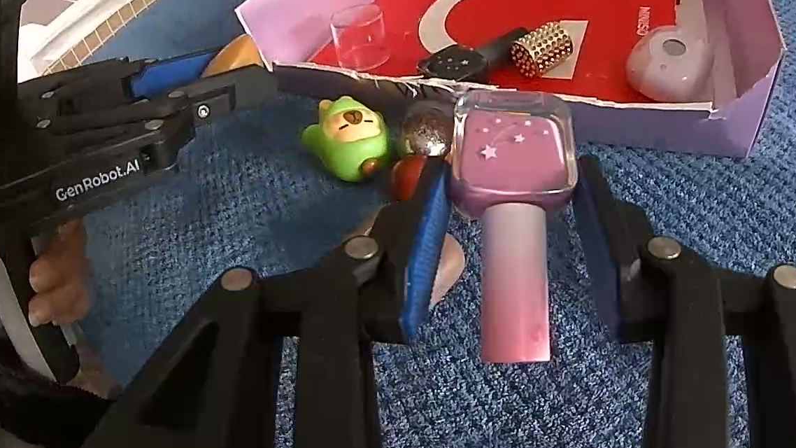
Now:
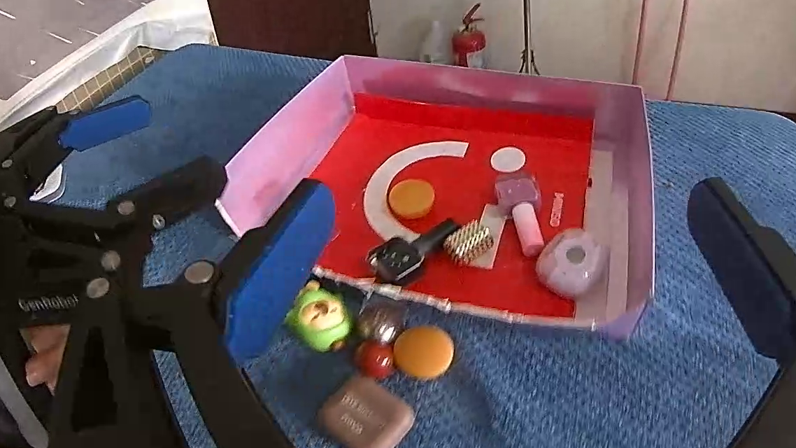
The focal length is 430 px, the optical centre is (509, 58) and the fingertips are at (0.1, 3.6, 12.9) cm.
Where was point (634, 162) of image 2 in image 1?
out of view
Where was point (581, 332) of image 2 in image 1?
[691, 129]
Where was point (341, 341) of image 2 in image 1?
[374, 160]
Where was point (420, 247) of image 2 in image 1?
[482, 52]
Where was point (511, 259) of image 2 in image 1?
[594, 69]
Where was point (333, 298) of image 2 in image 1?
[370, 110]
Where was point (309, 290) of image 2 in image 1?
[341, 101]
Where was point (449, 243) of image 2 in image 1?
[518, 45]
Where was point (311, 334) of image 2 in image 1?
[336, 150]
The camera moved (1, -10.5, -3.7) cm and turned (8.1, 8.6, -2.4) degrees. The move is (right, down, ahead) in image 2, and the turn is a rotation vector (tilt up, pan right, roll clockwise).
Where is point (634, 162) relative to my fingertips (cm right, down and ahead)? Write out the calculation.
In image 1: out of view, so can't triangulate
Estimated depth: about 35.5 cm
Right of the camera: about 10.8 cm
Down from the camera: about 9.0 cm
Offset = (right, down, depth) - fingertips = (10.8, 9.0, 35.5) - (0.1, 3.6, 12.9) = (10.7, 5.4, 22.6) cm
Between the fingers? no
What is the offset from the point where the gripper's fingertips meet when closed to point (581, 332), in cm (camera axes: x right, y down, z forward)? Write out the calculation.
In image 1: (691, 129)
Lens distortion: too large to triangulate
Estimated depth: about 22.4 cm
Right of the camera: about 4.4 cm
Down from the camera: about 16.9 cm
Offset = (right, down, depth) - fingertips = (4.4, 16.9, 22.4) - (0.1, 3.6, 12.9) = (4.3, 13.3, 9.5) cm
Between the fingers? no
